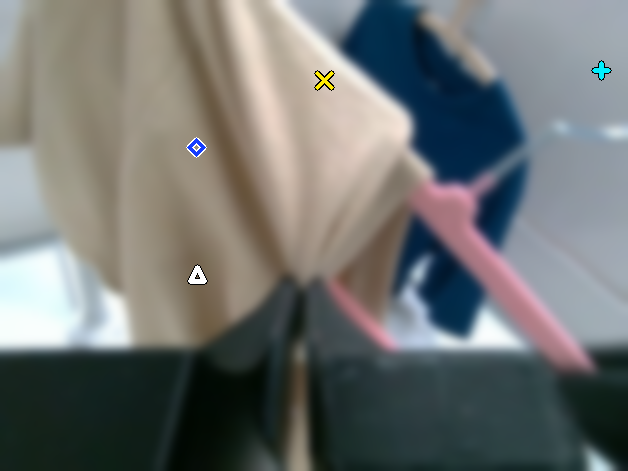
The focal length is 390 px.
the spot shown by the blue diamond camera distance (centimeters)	16
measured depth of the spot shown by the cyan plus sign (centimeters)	54
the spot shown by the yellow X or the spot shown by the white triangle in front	spot shown by the yellow X
